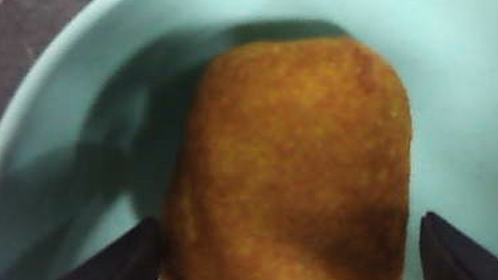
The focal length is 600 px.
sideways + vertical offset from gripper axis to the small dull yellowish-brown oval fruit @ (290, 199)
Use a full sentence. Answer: Aiming the tool tip at the small dull yellowish-brown oval fruit @ (290, 199) without moving forward requires 0.2 cm left and 1.2 cm up.
